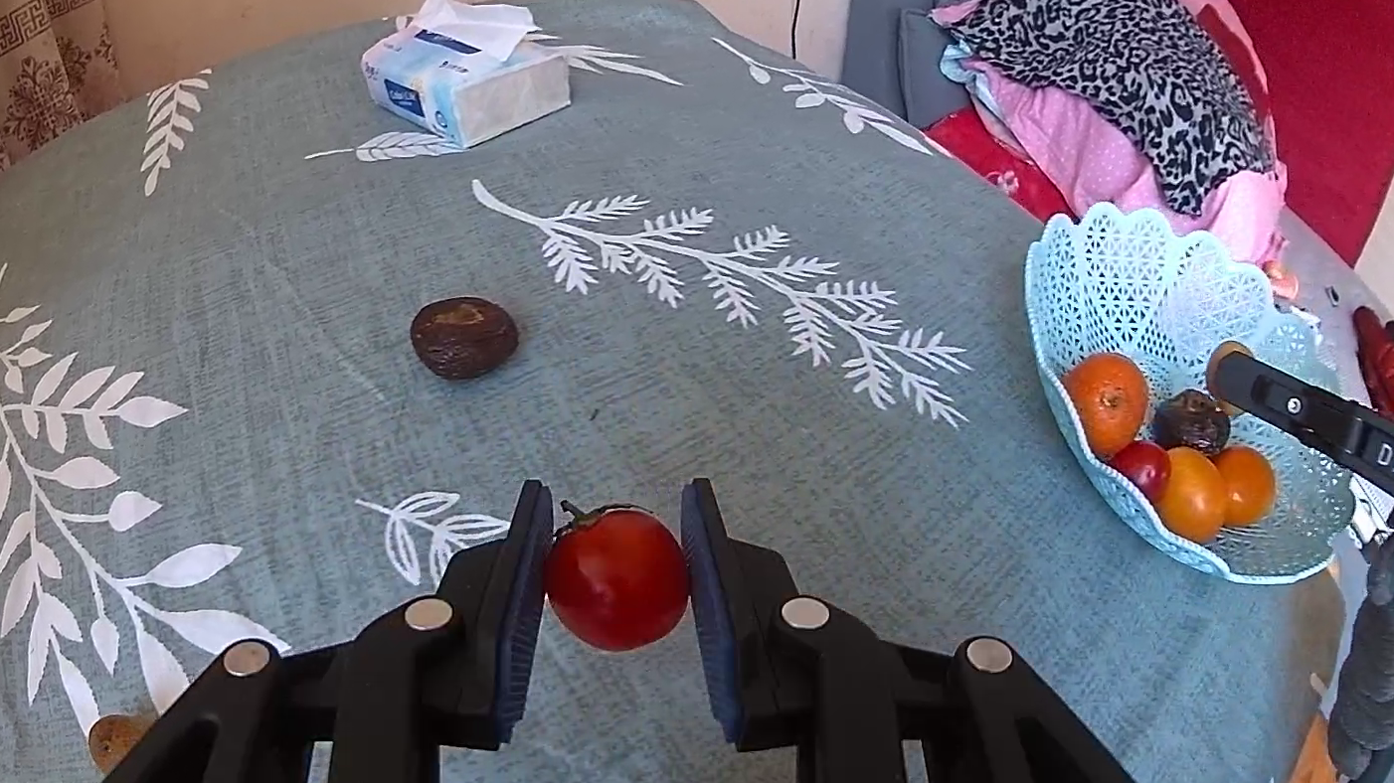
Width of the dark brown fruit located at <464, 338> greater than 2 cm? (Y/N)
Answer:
Y
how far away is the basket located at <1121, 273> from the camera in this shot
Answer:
24.7 cm.
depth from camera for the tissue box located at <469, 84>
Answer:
Approximately 33.3 cm.
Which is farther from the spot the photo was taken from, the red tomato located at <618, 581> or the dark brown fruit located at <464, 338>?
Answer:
That would be the dark brown fruit.
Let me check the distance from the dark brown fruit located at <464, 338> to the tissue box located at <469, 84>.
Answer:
It comes to 18.8 cm.
